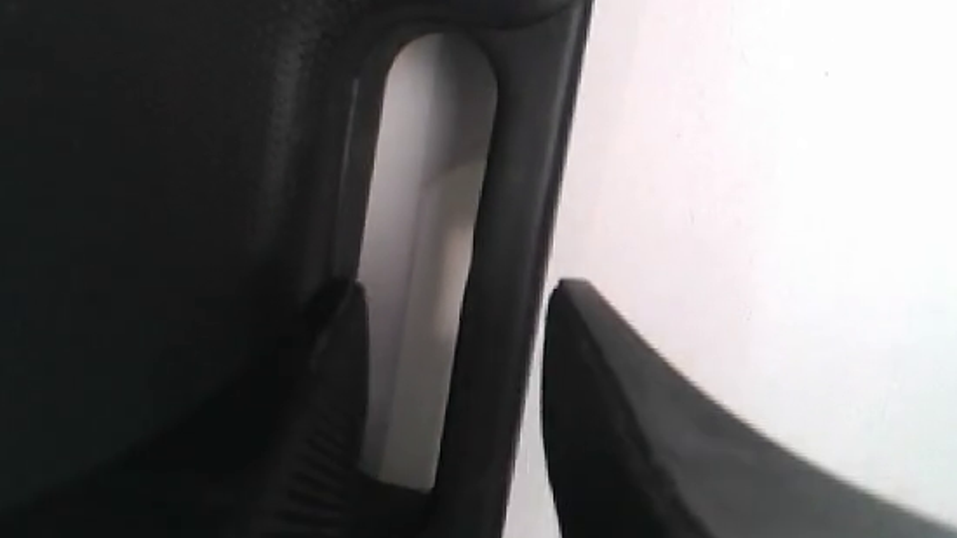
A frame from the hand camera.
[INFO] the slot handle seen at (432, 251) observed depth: 0.19 m
